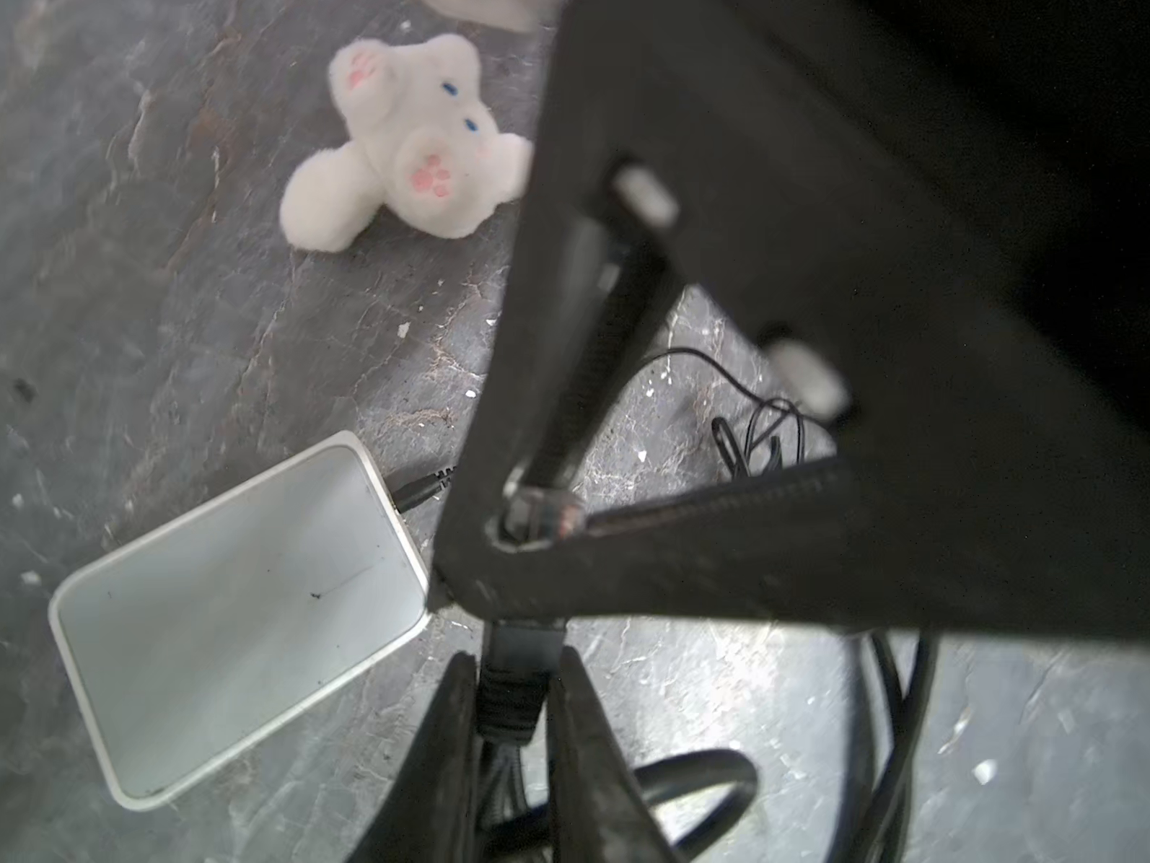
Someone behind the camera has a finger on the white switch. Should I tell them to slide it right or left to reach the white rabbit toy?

right

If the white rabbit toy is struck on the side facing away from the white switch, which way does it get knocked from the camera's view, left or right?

left

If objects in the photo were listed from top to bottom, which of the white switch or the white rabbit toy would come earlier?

the white rabbit toy

